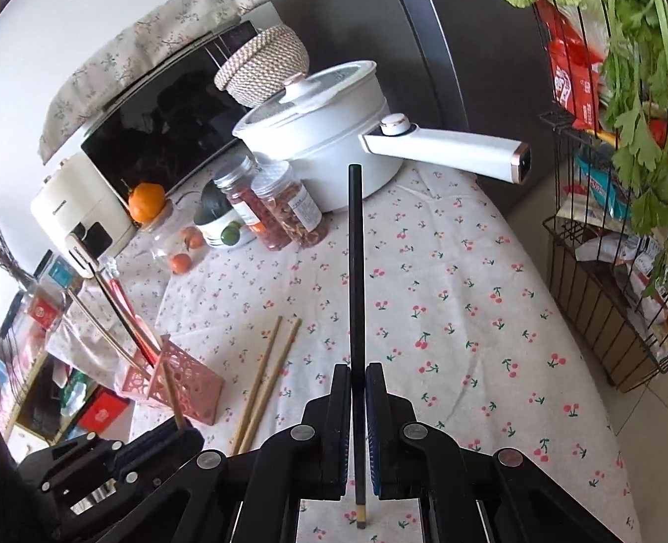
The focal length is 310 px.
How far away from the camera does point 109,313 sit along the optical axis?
0.652 metres

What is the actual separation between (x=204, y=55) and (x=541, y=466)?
80.1cm

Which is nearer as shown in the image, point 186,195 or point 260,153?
point 260,153

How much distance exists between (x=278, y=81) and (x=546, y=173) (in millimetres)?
756

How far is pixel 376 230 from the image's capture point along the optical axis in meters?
0.401

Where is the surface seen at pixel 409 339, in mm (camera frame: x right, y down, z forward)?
(71, 64, 279)

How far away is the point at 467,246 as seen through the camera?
0.317 meters

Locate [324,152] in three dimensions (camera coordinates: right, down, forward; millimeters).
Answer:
(-14, -153, 374)

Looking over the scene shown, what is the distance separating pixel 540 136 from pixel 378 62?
0.455 m

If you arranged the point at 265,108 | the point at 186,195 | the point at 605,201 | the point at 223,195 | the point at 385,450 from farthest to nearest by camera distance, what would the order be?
1. the point at 186,195
2. the point at 223,195
3. the point at 265,108
4. the point at 605,201
5. the point at 385,450

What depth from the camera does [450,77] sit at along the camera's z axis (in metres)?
0.433

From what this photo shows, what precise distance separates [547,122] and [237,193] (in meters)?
0.406

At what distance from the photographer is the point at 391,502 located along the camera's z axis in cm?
18.5

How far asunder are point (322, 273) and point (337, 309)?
0.067 metres

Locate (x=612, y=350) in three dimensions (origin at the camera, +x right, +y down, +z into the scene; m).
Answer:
(0.419, 0.110, 0.306)

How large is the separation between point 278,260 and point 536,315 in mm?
349

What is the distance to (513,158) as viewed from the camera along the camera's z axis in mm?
229

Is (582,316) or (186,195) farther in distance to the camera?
(186,195)

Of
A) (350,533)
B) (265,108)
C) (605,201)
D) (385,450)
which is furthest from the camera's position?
(265,108)

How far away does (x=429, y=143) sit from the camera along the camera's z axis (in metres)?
0.300

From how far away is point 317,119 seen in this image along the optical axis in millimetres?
340

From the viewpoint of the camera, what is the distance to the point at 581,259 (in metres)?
0.321

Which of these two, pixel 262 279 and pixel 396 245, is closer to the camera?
pixel 396 245
